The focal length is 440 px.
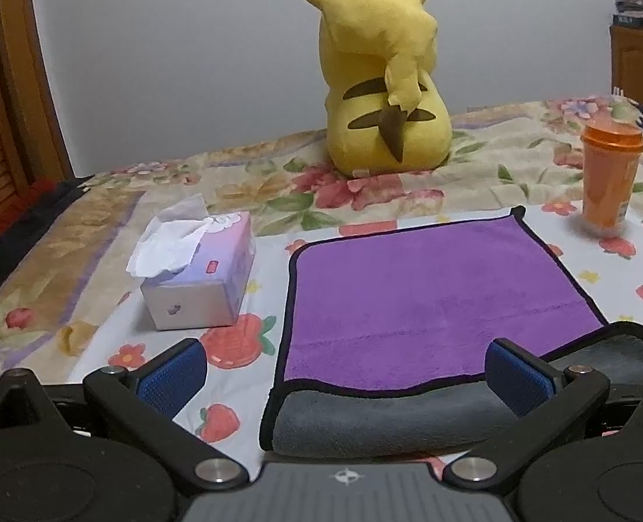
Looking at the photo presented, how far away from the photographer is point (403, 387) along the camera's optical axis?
1.035ft

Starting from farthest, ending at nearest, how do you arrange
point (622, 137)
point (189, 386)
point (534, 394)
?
point (622, 137) → point (189, 386) → point (534, 394)

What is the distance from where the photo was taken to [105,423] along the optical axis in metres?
0.08

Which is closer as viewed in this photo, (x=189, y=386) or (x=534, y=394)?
(x=534, y=394)

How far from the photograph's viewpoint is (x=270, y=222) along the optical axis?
663 mm

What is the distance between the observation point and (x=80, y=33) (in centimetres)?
146.8

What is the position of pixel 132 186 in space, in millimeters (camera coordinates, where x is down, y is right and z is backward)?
(-156, -409, -862)

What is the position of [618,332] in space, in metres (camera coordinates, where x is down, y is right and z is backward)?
(0.058, 0.225, -0.271)

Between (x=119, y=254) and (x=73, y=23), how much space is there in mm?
1511

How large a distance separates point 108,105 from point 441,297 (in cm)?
177.6

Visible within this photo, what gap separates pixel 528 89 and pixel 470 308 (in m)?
1.67

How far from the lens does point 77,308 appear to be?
1.648ft

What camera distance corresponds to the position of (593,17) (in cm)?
142.7

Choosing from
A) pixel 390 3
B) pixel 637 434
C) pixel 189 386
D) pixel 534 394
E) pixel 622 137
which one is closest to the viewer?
pixel 637 434

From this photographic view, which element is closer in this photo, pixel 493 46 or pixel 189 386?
pixel 189 386

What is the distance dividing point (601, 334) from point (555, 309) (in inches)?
3.17

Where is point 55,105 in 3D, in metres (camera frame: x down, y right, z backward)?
(-0.690, -1.237, -1.621)

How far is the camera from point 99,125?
1.69 meters

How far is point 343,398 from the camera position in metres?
0.30

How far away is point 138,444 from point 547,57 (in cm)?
202.0

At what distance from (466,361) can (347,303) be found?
0.14m

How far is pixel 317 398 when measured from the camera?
0.29 m

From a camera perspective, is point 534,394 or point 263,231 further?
point 263,231
